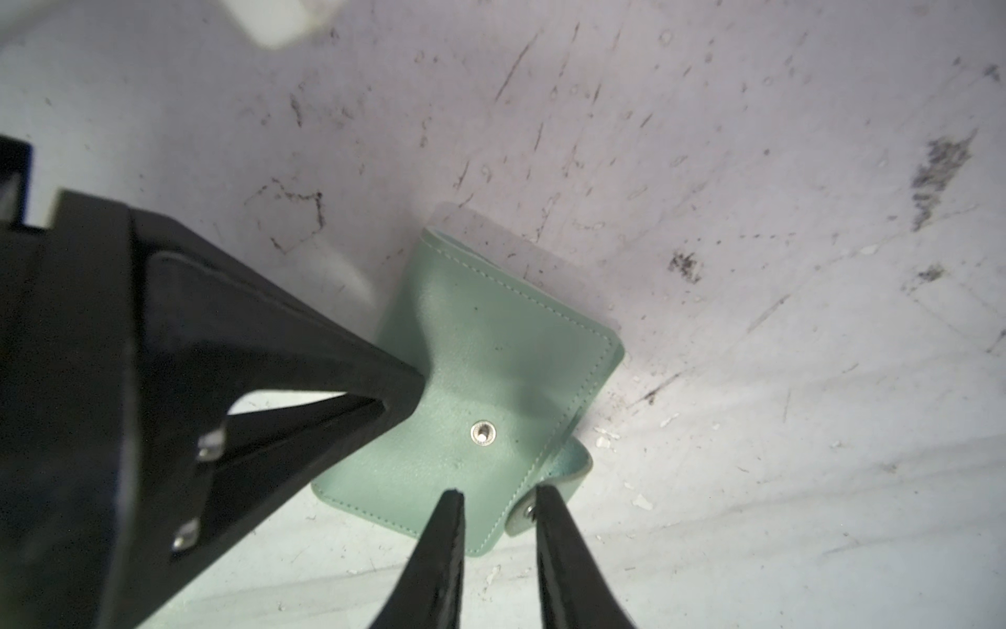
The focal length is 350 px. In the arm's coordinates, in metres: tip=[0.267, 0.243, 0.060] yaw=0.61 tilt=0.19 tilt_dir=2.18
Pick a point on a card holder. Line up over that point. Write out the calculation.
Card holder: pixel (491, 349)
Spot straight below the gripper: (498, 427)
Offset right in the image ≈ -0.003 m
Offset up in the image ≈ 0.029 m
Image right, in the arm's axes = (cos(yaw), sin(yaw)) = (cos(0.61), sin(0.61)) = (0.820, 0.573)
Image up, in the arm's axes = (-sin(yaw), cos(yaw)) = (-0.573, 0.820)
Move = offset right × image right + offset up × image up = -0.003 × (0.820, 0.573) + 0.029 × (-0.573, 0.820) = (-0.019, 0.022) m
Target = tip + move = (0.267, 0.243) + (-0.019, 0.022) = (0.248, 0.265) m
Distance to move = √((-0.019)² + 0.022²) = 0.029 m
Lined up to begin with (within 0.02 m)? 0.029 ≥ 0.02, so no
